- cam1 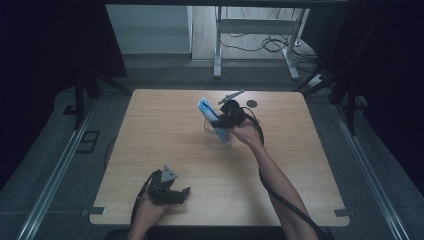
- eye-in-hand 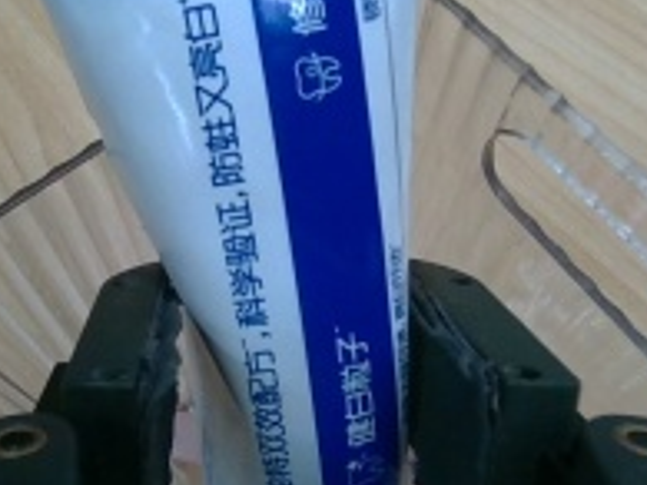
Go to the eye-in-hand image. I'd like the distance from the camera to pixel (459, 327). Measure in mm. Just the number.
83
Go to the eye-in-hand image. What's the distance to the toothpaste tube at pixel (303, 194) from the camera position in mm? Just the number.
72
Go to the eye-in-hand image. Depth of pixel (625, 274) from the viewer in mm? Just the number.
220
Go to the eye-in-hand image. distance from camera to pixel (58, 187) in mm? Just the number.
225
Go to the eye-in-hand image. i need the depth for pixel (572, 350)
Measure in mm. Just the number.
208
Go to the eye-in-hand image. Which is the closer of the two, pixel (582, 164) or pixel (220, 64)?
pixel (220, 64)
